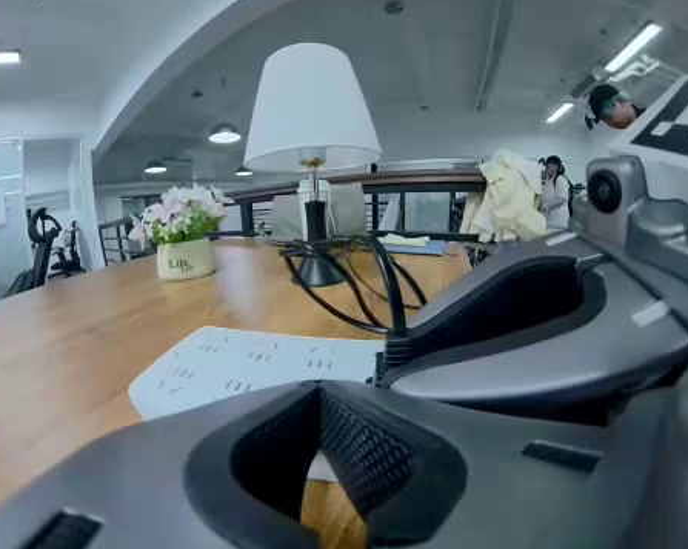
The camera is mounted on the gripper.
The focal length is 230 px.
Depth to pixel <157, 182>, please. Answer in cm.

414.7 cm

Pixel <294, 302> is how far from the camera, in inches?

11.7 in

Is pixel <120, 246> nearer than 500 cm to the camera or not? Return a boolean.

True

